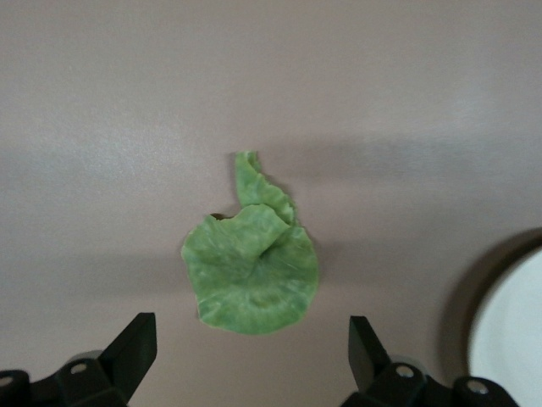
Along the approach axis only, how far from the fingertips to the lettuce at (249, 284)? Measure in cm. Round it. 10 cm
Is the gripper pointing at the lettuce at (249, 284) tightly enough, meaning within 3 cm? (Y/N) Y
